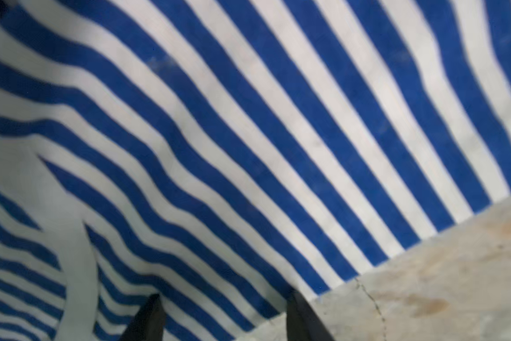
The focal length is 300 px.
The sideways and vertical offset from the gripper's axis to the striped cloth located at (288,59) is 1.4 centimeters to the right and 7.2 centimeters up.
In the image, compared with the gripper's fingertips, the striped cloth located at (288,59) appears higher.
